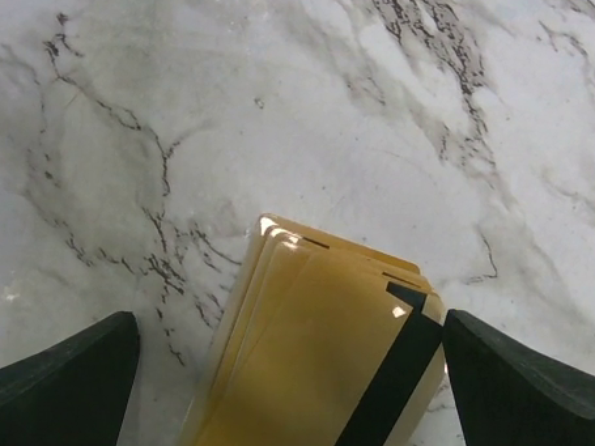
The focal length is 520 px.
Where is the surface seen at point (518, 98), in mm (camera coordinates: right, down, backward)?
(74, -41, -171)

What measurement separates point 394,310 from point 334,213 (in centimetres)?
3.8

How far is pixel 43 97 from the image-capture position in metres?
0.161

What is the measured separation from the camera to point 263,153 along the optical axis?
16.3cm

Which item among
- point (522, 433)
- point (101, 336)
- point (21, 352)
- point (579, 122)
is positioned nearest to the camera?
point (522, 433)

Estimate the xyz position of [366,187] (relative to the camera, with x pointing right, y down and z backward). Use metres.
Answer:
(0.022, -0.011, -0.164)

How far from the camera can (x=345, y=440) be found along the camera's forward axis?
0.140 meters

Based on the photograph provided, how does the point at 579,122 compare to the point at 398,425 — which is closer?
the point at 398,425

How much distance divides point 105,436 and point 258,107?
104 millimetres

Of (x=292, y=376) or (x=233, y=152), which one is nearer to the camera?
(x=292, y=376)

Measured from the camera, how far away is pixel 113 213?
0.158 m

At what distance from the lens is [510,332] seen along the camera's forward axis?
6.34 inches

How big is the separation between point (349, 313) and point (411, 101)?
0.074 meters

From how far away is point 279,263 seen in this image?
0.142m

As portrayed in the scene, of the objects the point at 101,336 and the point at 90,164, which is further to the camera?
the point at 90,164

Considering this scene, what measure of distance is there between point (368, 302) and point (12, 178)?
0.370 ft

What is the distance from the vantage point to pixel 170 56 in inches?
6.52

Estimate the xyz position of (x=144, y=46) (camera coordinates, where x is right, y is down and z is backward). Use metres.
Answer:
(-0.048, -0.055, -0.166)

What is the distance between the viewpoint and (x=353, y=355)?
0.140 meters

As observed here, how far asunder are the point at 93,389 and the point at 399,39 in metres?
0.138

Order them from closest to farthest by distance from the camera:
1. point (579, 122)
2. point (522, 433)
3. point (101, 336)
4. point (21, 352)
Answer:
point (522, 433)
point (101, 336)
point (21, 352)
point (579, 122)

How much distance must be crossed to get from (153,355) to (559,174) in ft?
0.468

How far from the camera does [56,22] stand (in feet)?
0.540
